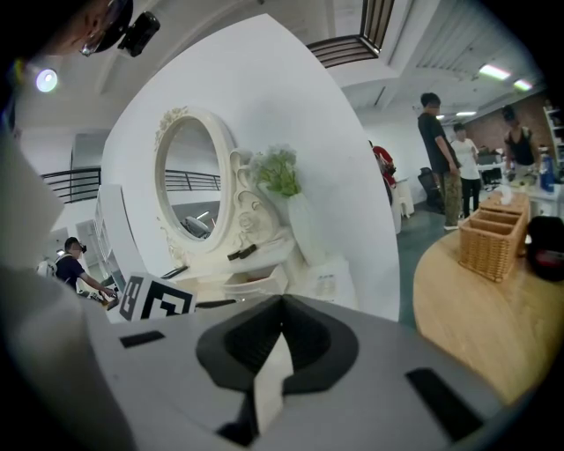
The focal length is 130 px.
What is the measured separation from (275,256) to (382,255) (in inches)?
13.21

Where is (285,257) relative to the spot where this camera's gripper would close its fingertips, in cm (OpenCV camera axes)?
(0.8, 1.5, 18.3)

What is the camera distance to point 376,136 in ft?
7.101

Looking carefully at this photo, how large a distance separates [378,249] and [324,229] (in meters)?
0.185

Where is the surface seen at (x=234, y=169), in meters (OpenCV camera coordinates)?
(-0.157, -0.182, 0.387)

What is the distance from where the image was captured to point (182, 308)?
115 millimetres

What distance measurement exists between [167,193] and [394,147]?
365.3 cm

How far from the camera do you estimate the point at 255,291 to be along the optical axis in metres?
0.241

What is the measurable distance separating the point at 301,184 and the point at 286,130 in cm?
17.8

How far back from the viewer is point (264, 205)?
1.286 ft

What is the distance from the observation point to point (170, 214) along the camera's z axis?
561 mm

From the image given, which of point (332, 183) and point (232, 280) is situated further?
point (332, 183)

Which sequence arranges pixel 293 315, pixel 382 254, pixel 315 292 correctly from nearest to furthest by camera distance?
pixel 293 315, pixel 315 292, pixel 382 254

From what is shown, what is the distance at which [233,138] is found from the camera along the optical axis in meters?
0.402

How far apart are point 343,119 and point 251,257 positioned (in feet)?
1.599

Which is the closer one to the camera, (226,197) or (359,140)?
(359,140)

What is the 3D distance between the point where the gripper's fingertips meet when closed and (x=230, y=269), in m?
0.276

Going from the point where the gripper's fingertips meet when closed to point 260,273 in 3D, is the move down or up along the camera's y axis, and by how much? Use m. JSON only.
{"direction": "down", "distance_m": 0.060}

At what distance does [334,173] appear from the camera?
1.160 feet

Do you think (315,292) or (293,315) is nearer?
(293,315)

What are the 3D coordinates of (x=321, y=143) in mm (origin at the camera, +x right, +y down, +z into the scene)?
(107, -245, 343)

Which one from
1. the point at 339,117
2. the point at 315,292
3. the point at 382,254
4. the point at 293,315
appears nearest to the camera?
the point at 293,315

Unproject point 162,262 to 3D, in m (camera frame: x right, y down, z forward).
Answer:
(-0.744, 0.220, 0.630)

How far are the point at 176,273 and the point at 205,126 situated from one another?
2.134 ft

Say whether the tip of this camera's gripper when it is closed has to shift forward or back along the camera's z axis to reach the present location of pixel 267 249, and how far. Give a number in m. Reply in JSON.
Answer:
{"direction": "forward", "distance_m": 0.262}

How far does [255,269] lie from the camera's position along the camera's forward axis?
0.978ft

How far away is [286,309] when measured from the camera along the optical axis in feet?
0.307
